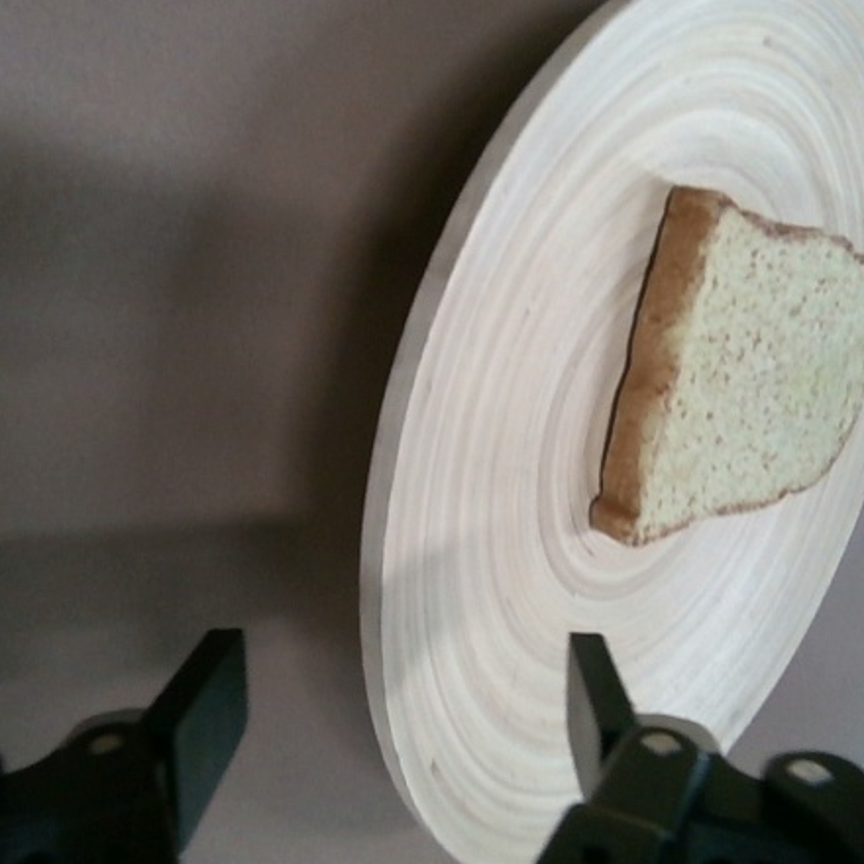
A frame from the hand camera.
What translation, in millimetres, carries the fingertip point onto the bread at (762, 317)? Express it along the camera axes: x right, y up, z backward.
[120, 93, -104]
